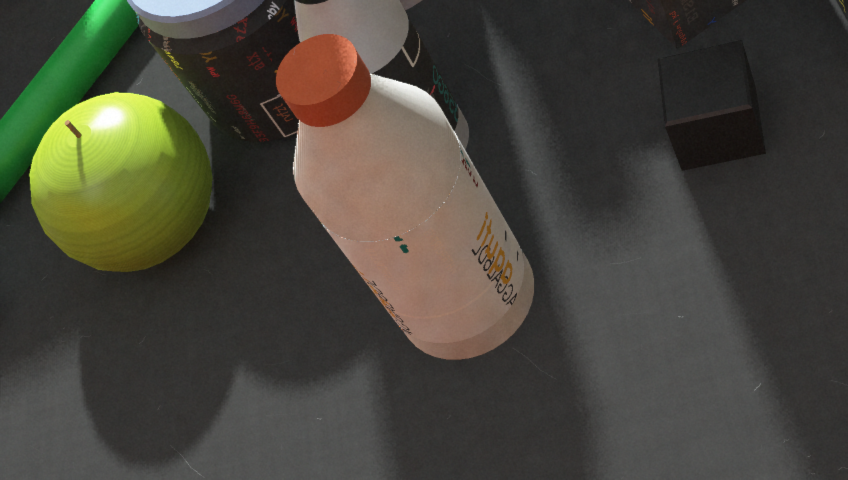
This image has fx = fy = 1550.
the spot at pixel (222,50)/the spot at pixel (386,153) farther from lens	spot at pixel (222,50)
dist the bottle at pixel (403,201) to the block at pixel (711,105) (centimeters)	15
range to the block at pixel (711,105) (centimeters)	62
camera range to the bottle at pixel (403,201) (centimeters)	55
farther from viewpoint the spot at pixel (248,21) vs the spot at pixel (473,213)	spot at pixel (248,21)
depth to the spot at pixel (245,43) (centimeters)	67
the spot at pixel (420,291) depth (from camera) (centimeters)	59
the spot at pixel (381,345) range from camera (centimeters)	65
